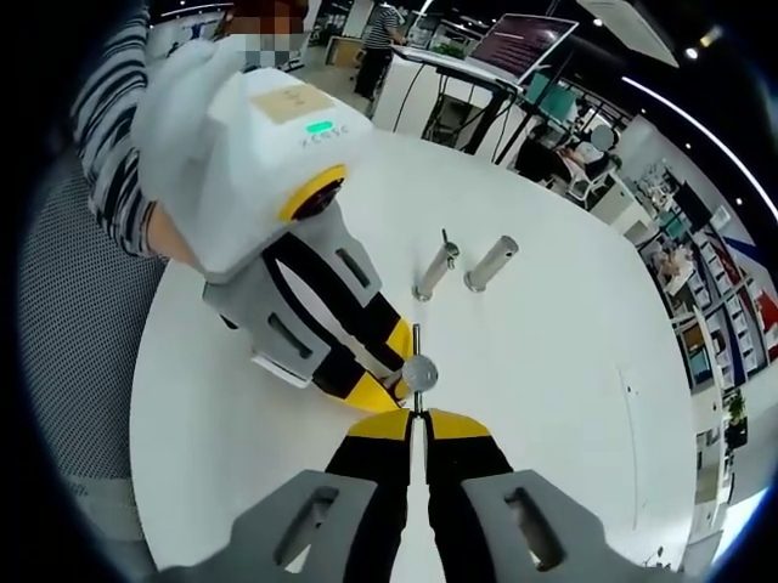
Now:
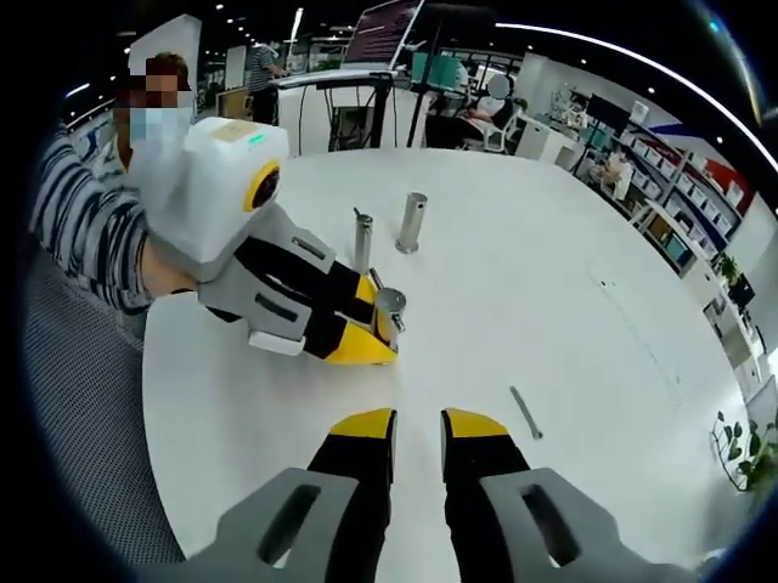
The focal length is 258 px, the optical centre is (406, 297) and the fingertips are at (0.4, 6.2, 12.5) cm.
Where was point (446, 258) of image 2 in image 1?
[506, 312]
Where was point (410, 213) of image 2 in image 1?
[494, 255]
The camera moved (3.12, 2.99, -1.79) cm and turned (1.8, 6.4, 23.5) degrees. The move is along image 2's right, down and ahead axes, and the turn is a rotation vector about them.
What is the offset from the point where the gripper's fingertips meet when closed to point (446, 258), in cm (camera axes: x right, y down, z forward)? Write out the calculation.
Same point in image 1: (506, 312)
Lens distortion: too large to triangulate
Depth ≈ 28.7 cm
Right of the camera ≈ 4.6 cm
Down from the camera ≈ -4.4 cm
Offset = (right, down, depth) − fingertips = (4.6, -4.4, 28.7) − (0.4, 6.2, 12.5) = (4.2, -10.6, 16.2) cm
Would the fingertips close on that exact spot? no
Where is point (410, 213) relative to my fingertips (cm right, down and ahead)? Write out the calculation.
Same point in image 1: (494, 255)
Lens distortion: too large to triangulate
Depth ≈ 24.6 cm
Right of the camera ≈ 0.4 cm
Down from the camera ≈ -8.3 cm
Offset = (right, down, depth) − fingertips = (0.4, -8.3, 24.6) − (0.4, 6.2, 12.5) = (0.0, -14.5, 12.1) cm
Would the fingertips close on that exact spot? no
